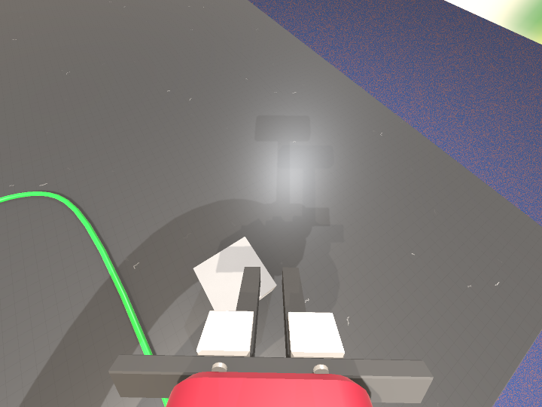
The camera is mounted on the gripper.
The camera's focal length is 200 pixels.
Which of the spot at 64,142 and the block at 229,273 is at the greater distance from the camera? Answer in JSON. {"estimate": "spot at 64,142"}
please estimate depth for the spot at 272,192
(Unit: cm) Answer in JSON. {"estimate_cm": 25.7}
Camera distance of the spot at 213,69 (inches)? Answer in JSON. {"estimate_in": 14.7}
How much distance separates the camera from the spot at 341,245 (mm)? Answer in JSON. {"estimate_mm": 230}
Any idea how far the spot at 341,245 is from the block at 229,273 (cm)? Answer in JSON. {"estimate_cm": 13.3}
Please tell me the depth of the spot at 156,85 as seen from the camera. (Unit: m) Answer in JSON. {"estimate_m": 0.341}
